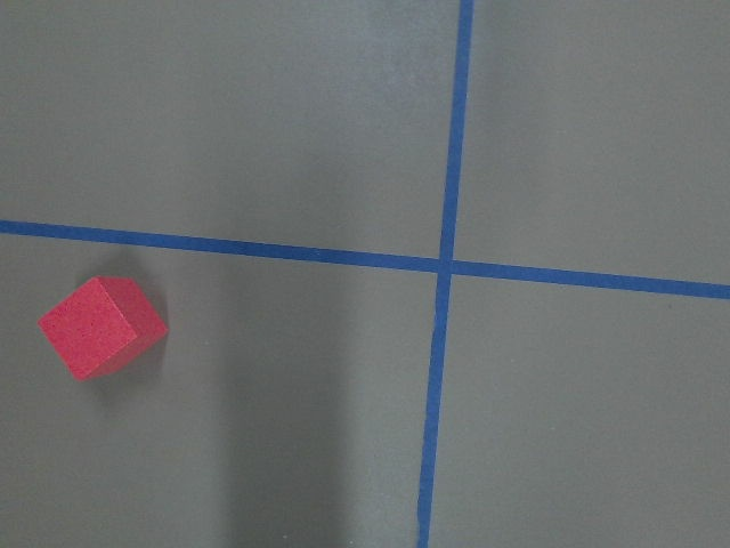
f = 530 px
Input: Judging from the image, how far is the surface at 456,86 from the surface at 108,62?
A: 0.523m
B: 0.260m
Output: B
Input: Tell me how far into the scene the surface at 536,354 sits, measured from the camera.
A: 0.869m
B: 0.573m
C: 0.378m
D: 0.249m
Output: C
Input: Under 0.15m from the camera, the surface at 456,86?
A: Yes
B: No
Output: B
Input: Estimate the distance that separates the surface at 654,120 and the surface at 71,193.
A: 0.277m
B: 0.430m
Output: B
